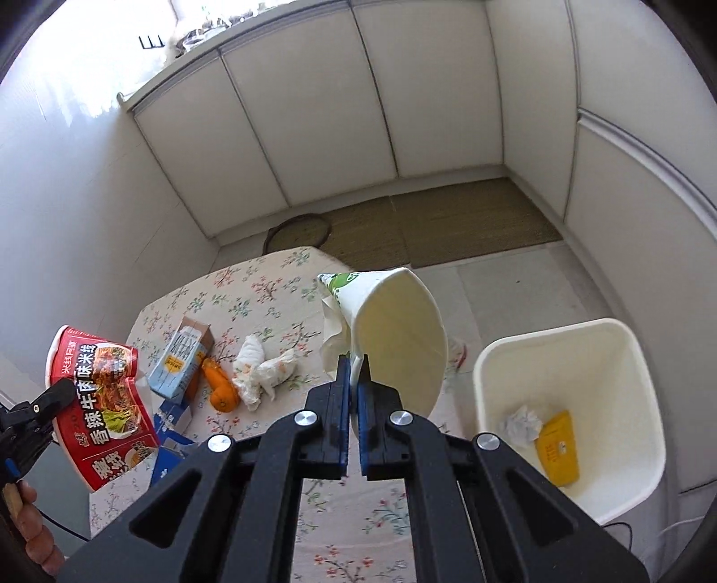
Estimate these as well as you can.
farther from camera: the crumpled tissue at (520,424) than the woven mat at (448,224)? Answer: Nope
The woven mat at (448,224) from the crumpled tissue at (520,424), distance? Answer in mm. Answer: I get 610 millimetres.
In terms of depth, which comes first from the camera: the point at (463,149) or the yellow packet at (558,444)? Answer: The yellow packet at (558,444).
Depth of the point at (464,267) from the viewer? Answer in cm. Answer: It's 67.6 centimetres away.
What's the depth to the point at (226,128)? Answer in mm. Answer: It's roughly 698 millimetres from the lens.
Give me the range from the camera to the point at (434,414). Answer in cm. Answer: Its depth is about 23.6 centimetres.
